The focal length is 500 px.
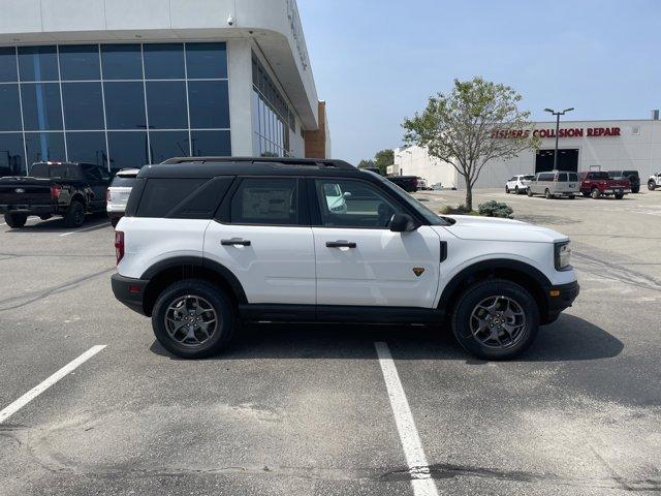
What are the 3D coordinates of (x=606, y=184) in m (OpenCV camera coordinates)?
(18.21, -4.19, 33.19)

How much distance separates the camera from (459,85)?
60.9ft

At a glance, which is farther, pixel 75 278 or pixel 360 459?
pixel 75 278

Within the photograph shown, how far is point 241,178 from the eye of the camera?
4812 millimetres

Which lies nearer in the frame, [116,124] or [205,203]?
[205,203]

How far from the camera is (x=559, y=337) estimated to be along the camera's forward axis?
215 inches

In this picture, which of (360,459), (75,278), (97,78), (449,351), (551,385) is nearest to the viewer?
(360,459)

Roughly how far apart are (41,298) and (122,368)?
3.44m

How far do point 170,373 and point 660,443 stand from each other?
3816 millimetres

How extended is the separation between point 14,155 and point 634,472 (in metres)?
23.5

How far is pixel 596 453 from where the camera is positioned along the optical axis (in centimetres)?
321

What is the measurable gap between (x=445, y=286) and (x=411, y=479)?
205 cm

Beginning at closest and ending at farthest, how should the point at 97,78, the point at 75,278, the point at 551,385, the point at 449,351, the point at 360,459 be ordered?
the point at 360,459 → the point at 551,385 → the point at 449,351 → the point at 75,278 → the point at 97,78

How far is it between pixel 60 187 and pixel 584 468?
582 inches

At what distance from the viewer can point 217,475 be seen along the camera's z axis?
9.83 ft

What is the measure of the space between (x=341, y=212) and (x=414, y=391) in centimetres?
174

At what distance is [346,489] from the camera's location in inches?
112

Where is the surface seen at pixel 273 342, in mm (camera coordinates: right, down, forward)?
(-607, 1000, 5328)

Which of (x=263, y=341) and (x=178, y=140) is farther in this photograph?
(x=178, y=140)

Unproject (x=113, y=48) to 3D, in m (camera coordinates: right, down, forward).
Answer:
(-8.47, -7.78, 19.61)

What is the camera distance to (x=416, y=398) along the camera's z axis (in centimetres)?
398

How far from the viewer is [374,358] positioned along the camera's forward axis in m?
4.83

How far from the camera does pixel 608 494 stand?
2791 mm
